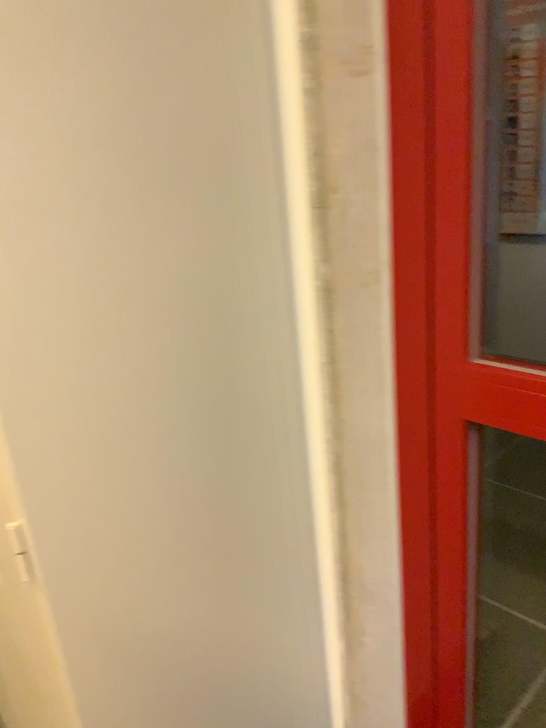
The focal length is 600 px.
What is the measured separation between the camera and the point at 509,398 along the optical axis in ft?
2.91

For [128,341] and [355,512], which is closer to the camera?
[128,341]

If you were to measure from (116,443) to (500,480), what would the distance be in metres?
2.03

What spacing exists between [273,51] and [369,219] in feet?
0.96

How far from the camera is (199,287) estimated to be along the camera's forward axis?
877 millimetres

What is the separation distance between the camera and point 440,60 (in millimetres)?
803

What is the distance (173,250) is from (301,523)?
60 cm

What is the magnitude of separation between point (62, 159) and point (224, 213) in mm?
258

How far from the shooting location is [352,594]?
3.84 ft

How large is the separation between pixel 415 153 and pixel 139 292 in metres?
0.44

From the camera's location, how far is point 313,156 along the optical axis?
0.91m

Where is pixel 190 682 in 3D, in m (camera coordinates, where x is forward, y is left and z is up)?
(1.04, 0.14, -0.56)

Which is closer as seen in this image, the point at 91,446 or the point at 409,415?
the point at 91,446

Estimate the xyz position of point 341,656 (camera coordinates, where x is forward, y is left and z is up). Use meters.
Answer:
(1.23, -0.14, -0.61)

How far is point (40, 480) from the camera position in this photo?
799 millimetres

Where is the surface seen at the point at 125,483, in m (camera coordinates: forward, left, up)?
(0.87, 0.21, -0.18)

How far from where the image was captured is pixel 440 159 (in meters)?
0.85

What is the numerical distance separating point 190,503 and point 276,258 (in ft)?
1.36

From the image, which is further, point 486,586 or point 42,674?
point 486,586

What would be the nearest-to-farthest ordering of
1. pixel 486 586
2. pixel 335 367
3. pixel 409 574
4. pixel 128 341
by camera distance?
pixel 128 341 → pixel 335 367 → pixel 409 574 → pixel 486 586

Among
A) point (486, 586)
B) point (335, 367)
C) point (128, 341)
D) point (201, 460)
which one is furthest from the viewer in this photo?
point (486, 586)

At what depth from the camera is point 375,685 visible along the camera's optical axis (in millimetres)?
1269

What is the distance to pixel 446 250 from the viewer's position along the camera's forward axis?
899 mm
